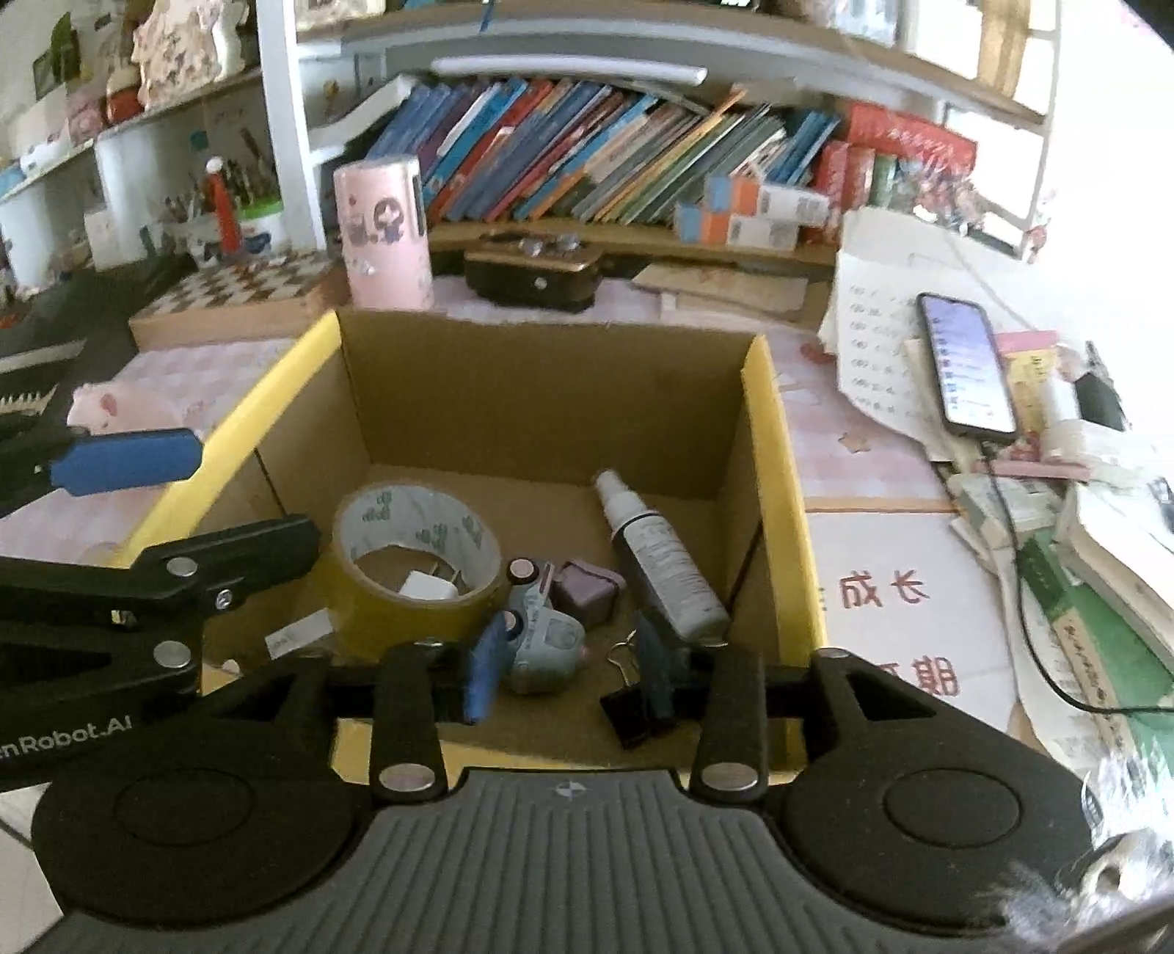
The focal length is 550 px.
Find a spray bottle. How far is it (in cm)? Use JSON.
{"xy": [661, 558], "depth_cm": 26.4}
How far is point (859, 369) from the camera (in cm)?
41.3
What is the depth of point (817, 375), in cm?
45.0
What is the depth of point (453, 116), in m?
0.550
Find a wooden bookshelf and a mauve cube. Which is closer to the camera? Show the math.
Wooden bookshelf: at (661, 243), depth ≈ 59.5 cm
Mauve cube: at (588, 591), depth ≈ 24.6 cm
Depths: 24.6 < 59.5
Closer: mauve cube
